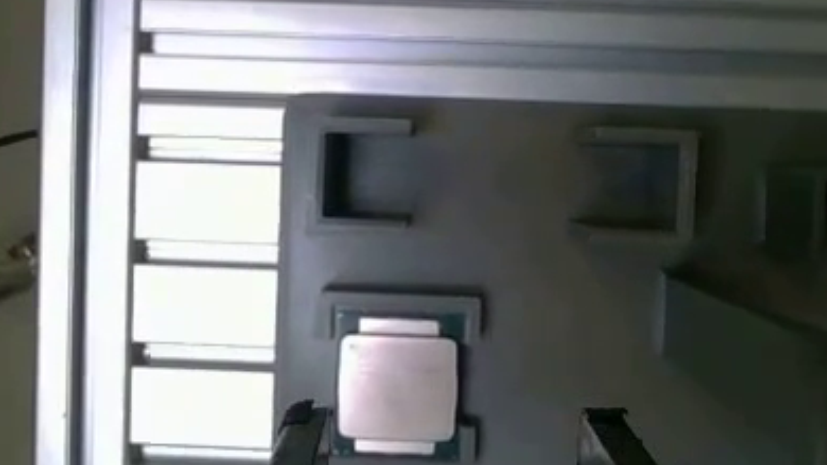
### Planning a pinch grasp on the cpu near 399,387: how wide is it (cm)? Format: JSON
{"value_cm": 4.4}

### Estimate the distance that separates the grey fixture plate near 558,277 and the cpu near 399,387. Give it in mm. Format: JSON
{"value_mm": 71}

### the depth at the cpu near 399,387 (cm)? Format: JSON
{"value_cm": 29.7}

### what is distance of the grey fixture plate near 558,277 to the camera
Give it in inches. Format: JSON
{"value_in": 12.2}

